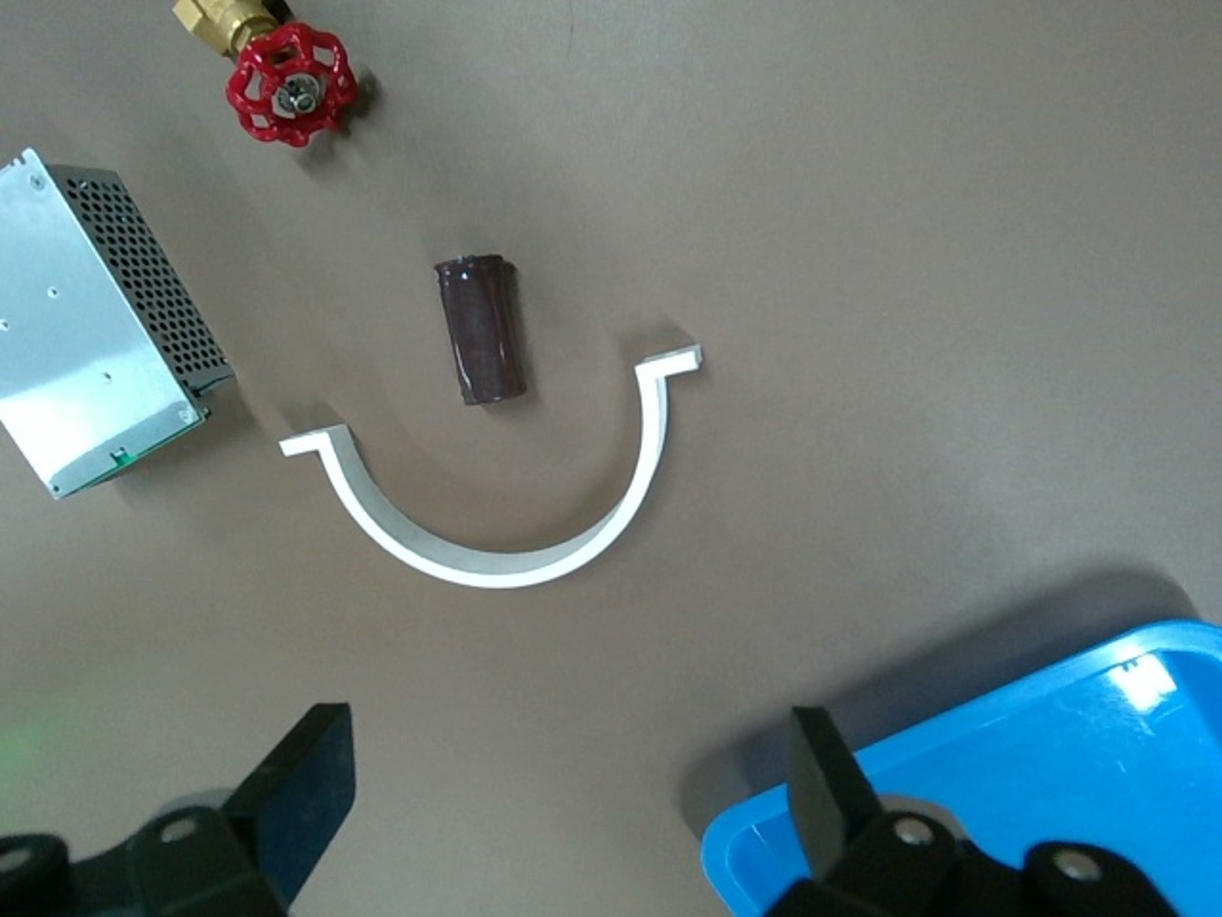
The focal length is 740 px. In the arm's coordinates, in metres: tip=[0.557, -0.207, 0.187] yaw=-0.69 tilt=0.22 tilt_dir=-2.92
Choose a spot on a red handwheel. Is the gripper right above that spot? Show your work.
Red handwheel: at (291, 90)
Spot straight below the gripper: (650, 491)
Offset right in the image ≈ -0.138 m
Offset up in the image ≈ 0.173 m
Image right, in the arm's axes = (cos(yaw), sin(yaw)) = (cos(-0.69), sin(-0.69)) = (0.771, -0.637)
Image up, in the arm's axes = (-sin(yaw), cos(yaw)) = (0.637, 0.771)
Move = offset right × image right + offset up × image up = -0.138 × (0.771, -0.637) + 0.173 × (0.637, 0.771) = (0.004, 0.221) m
Target = tip + move = (0.557, -0.207) + (0.004, 0.221) = (0.561, 0.014) m
Length of the move = √(0.004² + 0.221²) = 0.221 m
Lined up (within 0.02 m)? 0.221 ≥ 0.02, so no
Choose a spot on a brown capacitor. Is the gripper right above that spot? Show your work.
Brown capacitor: at (478, 291)
Spot straight below the gripper: (650, 491)
Offset right in the image ≈ -0.070 m
Offset up in the image ≈ 0.094 m
Image right, in the arm's axes = (cos(yaw), sin(yaw)) = (cos(-0.69), sin(-0.69)) = (0.771, -0.637)
Image up, in the arm's axes = (-sin(yaw), cos(yaw)) = (0.637, 0.771)
Move = offset right × image right + offset up × image up = -0.070 × (0.771, -0.637) + 0.094 × (0.637, 0.771) = (0.006, 0.117) m
Target = tip + move = (0.557, -0.207) + (0.006, 0.117) = (0.563, -0.090) m
Length of the move = √(0.006² + 0.117²) = 0.117 m
Lined up (within 0.02 m)? 0.117 ≥ 0.02, so no
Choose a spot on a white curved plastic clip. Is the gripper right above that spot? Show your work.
White curved plastic clip: at (434, 554)
Spot straight below the gripper: (650, 491)
Offset right in the image ≈ -0.104 m
Offset up in the image ≈ -0.030 m
Image right, in the arm's axes = (cos(yaw), sin(yaw)) = (cos(-0.69), sin(-0.69)) = (0.771, -0.637)
Image up, in the arm's axes = (-sin(yaw), cos(yaw)) = (0.637, 0.771)
Move = offset right × image right + offset up × image up = -0.104 × (0.771, -0.637) + (-0.030) × (0.637, 0.771) = (-0.099, 0.043) m
Target = tip + move = (0.557, -0.207) + (-0.099, 0.043) = (0.458, -0.164) m
Length of the move = √((-0.099)² + 0.043²) = 0.108 m
Lined up (within 0.02 m)? 0.108 ≥ 0.02, so no
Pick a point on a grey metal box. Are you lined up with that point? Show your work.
Grey metal box: at (111, 358)
Spot straight below the gripper: (650, 491)
Offset right in the image ≈ -0.239 m
Offset up in the image ≈ 0.068 m
Image right, in the arm's axes = (cos(yaw), sin(yaw)) = (cos(-0.69), sin(-0.69)) = (0.771, -0.637)
Image up, in the arm's axes = (-sin(yaw), cos(yaw)) = (0.637, 0.771)
Move = offset right × image right + offset up × image up = -0.239 × (0.771, -0.637) + 0.068 × (0.637, 0.771) = (-0.141, 0.205) m
Target = tip + move = (0.557, -0.207) + (-0.141, 0.205) = (0.416, -0.002) m
Length of the move = √((-0.141)² + 0.205²) = 0.249 m
Lined up (within 0.02 m)? 0.249 ≥ 0.02, so no
